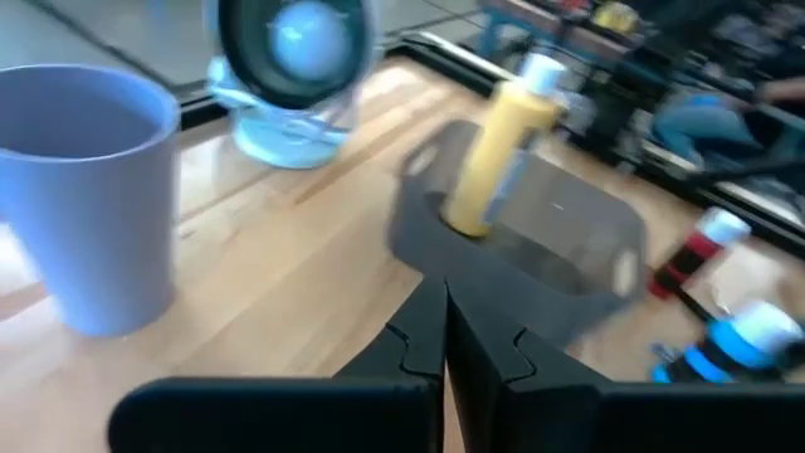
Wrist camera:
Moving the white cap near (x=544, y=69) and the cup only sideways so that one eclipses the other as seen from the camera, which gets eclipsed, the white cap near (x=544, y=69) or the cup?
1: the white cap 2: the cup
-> 1
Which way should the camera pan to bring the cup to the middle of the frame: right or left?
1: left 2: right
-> 1
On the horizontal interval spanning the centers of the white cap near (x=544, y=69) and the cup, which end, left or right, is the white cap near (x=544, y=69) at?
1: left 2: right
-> 2
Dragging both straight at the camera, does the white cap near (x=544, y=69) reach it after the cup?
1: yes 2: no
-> 1
